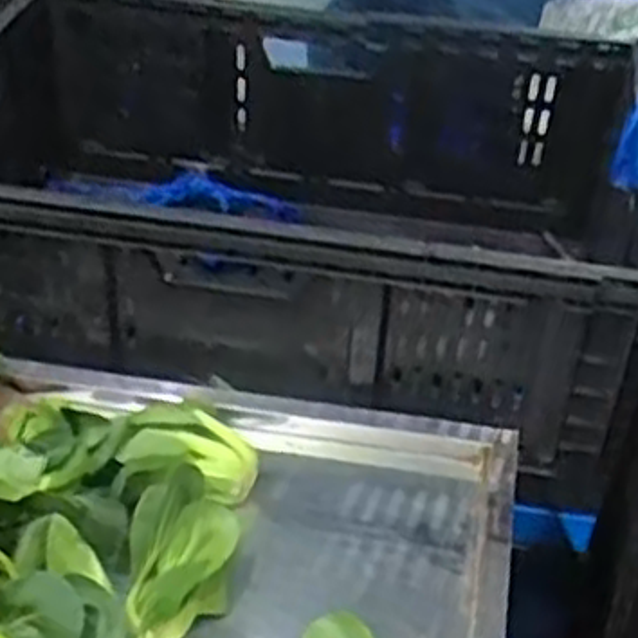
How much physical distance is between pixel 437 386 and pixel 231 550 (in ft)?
0.878

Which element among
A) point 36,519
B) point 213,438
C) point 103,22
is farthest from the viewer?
point 103,22

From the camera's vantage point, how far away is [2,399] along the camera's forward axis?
0.850 metres

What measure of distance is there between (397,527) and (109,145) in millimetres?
588

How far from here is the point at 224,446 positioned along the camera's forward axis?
2.567 ft

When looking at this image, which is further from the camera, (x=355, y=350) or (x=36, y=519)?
(x=355, y=350)

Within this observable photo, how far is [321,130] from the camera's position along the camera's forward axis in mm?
1144

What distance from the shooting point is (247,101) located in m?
1.126

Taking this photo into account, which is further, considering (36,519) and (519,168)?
(519,168)

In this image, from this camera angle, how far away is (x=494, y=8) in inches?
68.95

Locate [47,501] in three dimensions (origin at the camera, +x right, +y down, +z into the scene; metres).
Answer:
(-0.171, 0.115, 0.707)

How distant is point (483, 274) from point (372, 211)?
44.1cm

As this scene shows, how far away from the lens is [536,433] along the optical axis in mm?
863

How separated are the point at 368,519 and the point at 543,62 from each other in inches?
19.42

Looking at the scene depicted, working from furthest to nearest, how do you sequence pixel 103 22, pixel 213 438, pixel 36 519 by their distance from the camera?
pixel 103 22 > pixel 213 438 > pixel 36 519

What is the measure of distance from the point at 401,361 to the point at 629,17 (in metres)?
0.988

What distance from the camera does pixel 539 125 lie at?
111.6cm

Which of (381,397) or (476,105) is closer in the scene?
(381,397)

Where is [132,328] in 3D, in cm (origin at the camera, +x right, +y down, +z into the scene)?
(-14.1, 0.7, 85.7)

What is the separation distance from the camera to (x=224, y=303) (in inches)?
32.75

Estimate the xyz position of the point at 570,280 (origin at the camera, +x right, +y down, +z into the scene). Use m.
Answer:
(0.168, -0.026, 0.777)

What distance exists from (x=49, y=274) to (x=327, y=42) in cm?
38.6

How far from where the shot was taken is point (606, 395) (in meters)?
0.835
